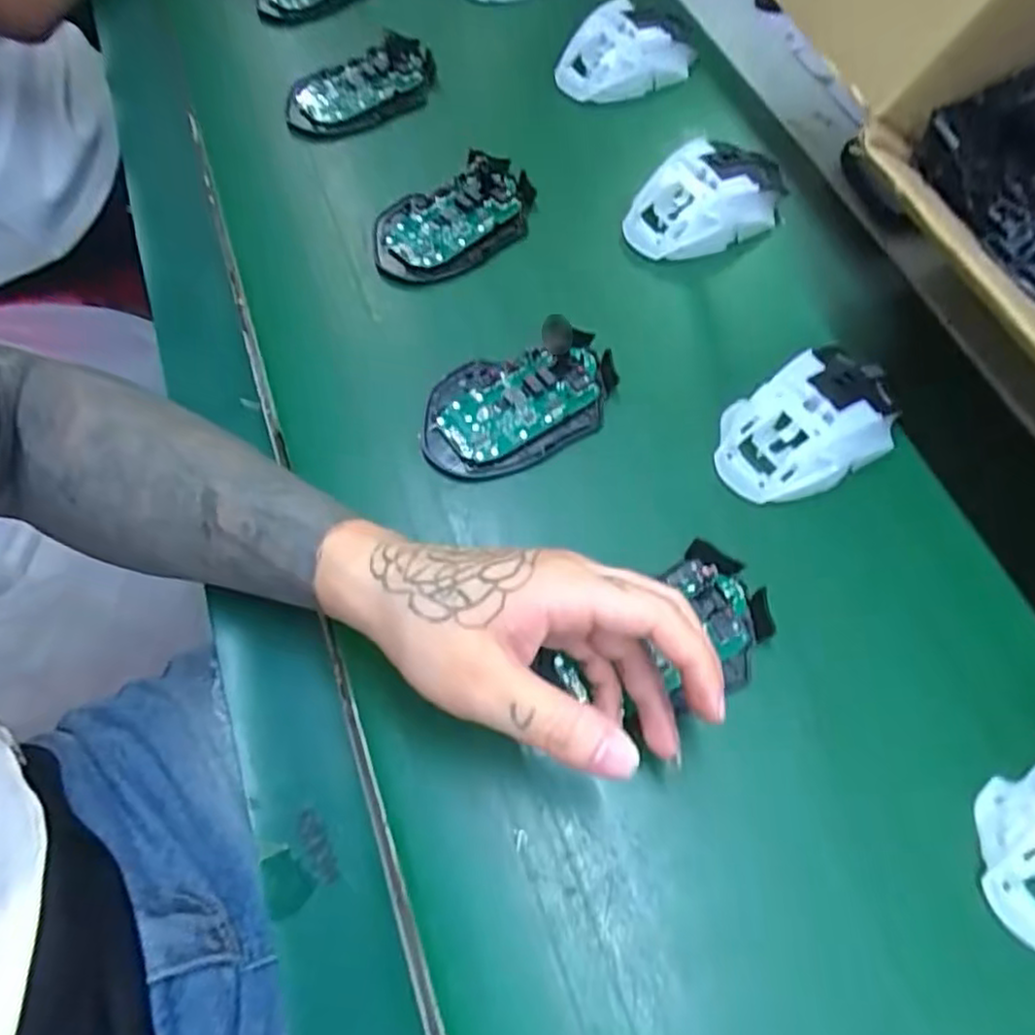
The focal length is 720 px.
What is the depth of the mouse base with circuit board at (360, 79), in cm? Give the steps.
Opposite edges: (290, 129), (432, 54)
Physical span ≈ 11.5 cm
Span in the image = sqrt((432 - 290)^2 + (129 - 54)^2) = 161 px
Depth = focal length * physical span / span in the image = 720 * 11.5 / 161 = 51.4 cm
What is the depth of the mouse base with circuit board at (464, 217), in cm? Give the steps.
Opposite edges: (380, 273), (525, 173)
Physical span ≈ 11.5 cm
Span in the image = sqrt((525 - 380)^2 + (273 - 173)^2) = 176 px
Depth = focal length * physical span / span in the image = 720 * 11.5 / 176 = 47.0 cm
